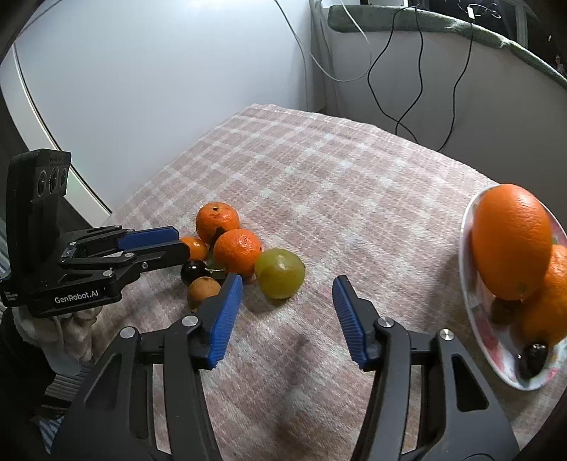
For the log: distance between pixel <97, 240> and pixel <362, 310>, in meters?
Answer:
The real-world distance between pixel <97, 240> and pixel <362, 310> is approximately 0.210 meters.
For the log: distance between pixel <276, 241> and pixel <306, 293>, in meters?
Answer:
The real-world distance between pixel <276, 241> and pixel <306, 293> is approximately 0.052 meters.
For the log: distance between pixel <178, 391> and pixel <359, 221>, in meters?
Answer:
The real-world distance between pixel <178, 391> and pixel <359, 221> is approximately 0.172 meters.
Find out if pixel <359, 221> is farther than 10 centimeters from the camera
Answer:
yes
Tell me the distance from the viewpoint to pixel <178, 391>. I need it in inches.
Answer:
In camera coordinates, pixel <178, 391> has a depth of 1.6 inches.
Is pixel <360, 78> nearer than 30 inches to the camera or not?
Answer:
yes
